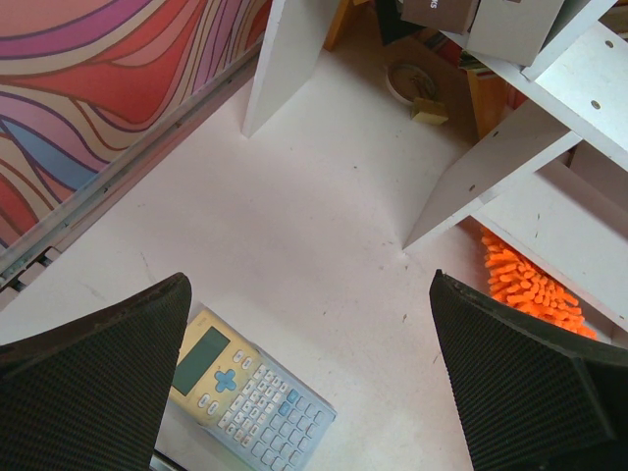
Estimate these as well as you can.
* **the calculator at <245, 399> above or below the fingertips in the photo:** below
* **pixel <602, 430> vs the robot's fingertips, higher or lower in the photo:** lower
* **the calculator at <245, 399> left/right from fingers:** 5.9 centimetres to the left
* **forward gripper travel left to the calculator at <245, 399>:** 2.3 centimetres
